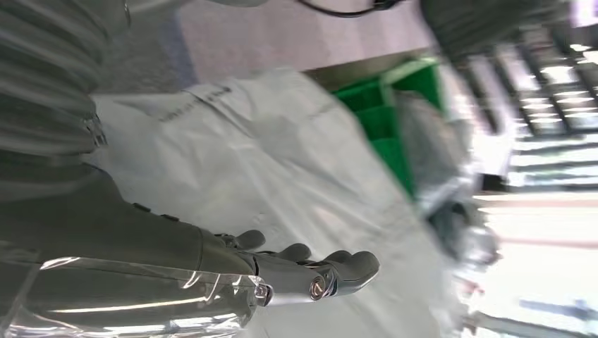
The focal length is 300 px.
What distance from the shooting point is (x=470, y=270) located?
0.455 meters
